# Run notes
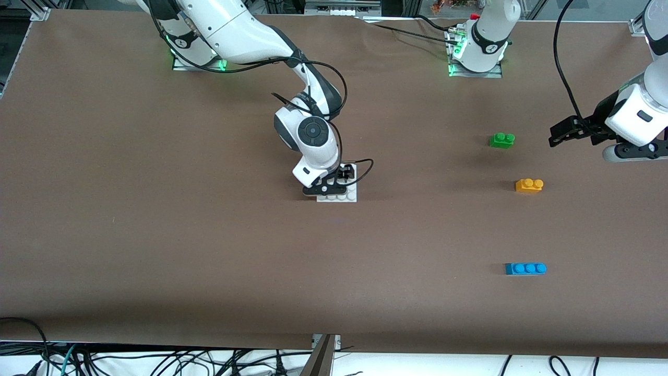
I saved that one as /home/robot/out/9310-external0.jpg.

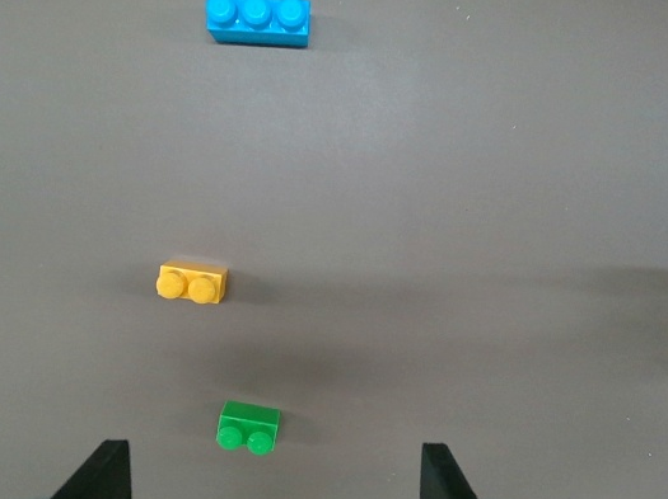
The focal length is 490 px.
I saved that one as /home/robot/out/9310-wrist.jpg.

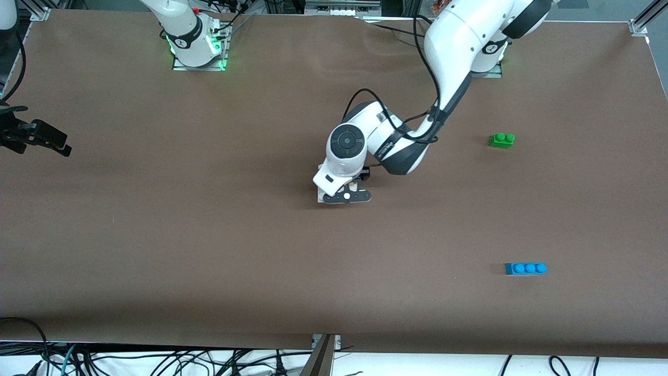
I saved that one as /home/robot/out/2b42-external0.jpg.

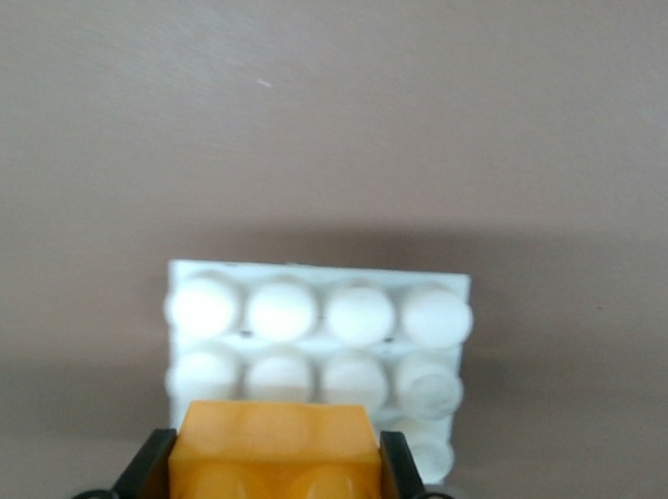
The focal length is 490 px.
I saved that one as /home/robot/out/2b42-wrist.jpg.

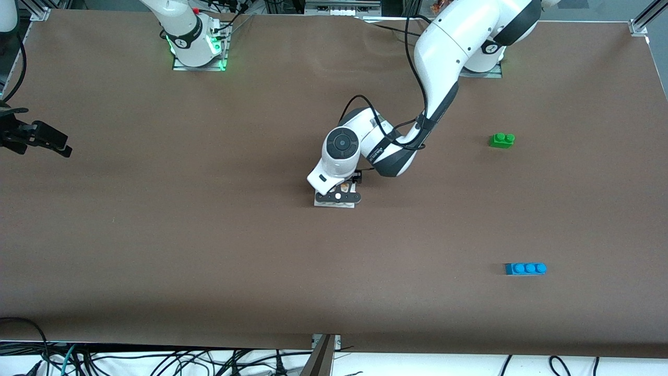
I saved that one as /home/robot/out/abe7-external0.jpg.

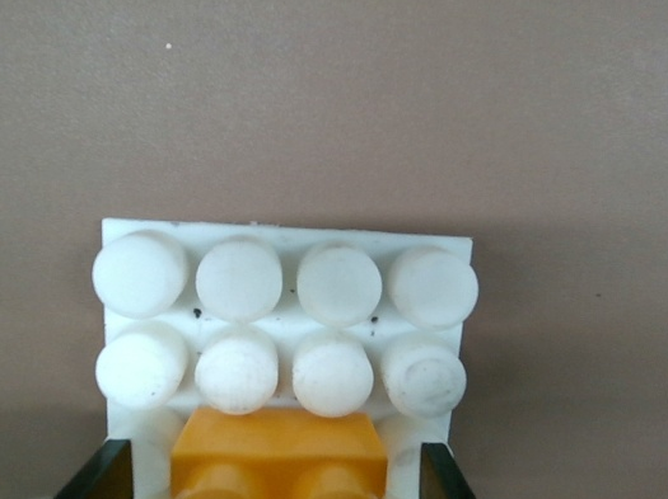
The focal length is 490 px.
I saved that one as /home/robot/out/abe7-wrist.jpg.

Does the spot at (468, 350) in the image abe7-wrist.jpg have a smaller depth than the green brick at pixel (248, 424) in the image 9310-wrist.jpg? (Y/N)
Y

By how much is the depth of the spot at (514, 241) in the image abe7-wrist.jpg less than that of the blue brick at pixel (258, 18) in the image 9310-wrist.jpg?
260 millimeters

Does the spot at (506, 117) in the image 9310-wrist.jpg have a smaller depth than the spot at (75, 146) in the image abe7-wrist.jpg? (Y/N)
N

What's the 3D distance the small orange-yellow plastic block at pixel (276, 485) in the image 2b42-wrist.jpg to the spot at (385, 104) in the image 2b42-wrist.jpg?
149 millimeters

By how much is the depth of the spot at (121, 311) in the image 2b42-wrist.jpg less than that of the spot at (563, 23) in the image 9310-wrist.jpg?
296 millimeters

